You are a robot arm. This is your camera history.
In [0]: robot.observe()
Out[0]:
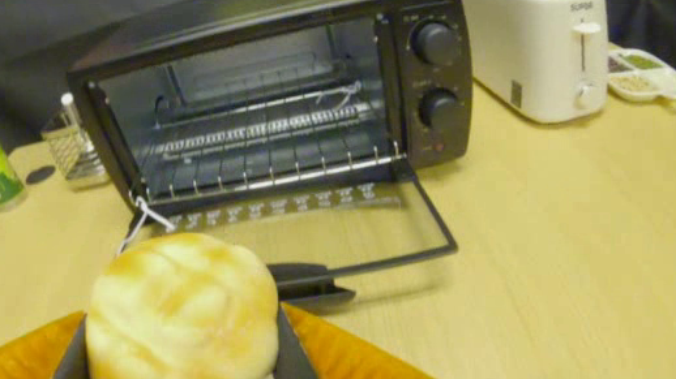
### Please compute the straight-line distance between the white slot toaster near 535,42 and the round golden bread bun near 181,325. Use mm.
421

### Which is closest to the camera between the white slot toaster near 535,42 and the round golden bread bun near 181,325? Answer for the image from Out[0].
round golden bread bun

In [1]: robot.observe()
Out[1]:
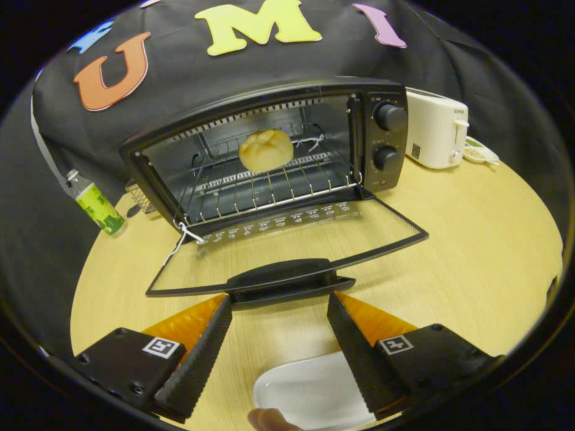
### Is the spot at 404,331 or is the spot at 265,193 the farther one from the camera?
spot at 265,193

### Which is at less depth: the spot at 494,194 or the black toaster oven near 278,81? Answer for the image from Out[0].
spot at 494,194

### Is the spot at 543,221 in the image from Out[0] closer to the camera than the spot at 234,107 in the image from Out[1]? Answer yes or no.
No

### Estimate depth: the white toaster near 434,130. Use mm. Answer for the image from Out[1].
244

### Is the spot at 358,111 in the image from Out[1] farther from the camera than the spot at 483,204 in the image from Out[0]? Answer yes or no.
No

